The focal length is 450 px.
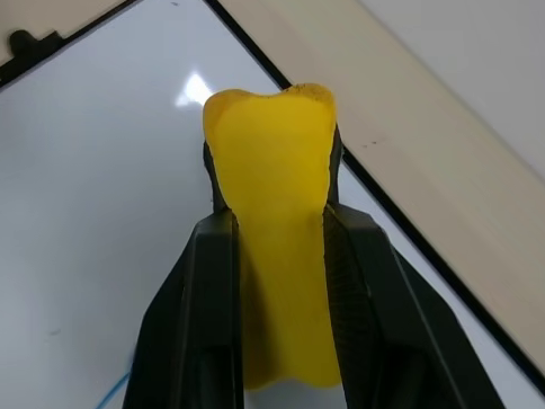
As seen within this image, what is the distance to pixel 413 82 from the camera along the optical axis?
20.3cm

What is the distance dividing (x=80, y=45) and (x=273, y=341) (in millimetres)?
147

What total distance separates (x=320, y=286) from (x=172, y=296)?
0.037m

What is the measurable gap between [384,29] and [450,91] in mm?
42

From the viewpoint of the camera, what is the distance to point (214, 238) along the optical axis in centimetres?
8.1

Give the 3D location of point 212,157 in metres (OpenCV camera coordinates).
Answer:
(-0.014, -0.011, 0.102)

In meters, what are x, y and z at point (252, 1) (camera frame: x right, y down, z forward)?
(-0.009, -0.092, 0.198)

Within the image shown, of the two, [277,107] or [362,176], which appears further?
[362,176]

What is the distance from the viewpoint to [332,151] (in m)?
0.108

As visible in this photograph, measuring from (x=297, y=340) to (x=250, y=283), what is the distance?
0.016 meters

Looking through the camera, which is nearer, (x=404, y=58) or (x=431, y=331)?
(x=431, y=331)

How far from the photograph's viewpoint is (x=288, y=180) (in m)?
0.099

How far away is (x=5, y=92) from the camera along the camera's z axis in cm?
16.8

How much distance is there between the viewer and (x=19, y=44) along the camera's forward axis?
0.570ft

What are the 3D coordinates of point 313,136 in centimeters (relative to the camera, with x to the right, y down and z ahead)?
(0.9, -1.5, 10.2)

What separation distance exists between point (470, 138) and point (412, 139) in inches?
1.03

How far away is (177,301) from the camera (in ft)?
0.233

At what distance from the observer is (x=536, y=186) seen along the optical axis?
192 millimetres

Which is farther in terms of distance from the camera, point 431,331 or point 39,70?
point 39,70

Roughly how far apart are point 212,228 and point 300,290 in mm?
25

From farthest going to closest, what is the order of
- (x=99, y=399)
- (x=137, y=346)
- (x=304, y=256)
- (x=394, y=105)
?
(x=394, y=105) → (x=99, y=399) → (x=304, y=256) → (x=137, y=346)

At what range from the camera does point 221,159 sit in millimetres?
100

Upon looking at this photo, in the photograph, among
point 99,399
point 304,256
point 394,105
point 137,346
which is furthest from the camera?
point 394,105
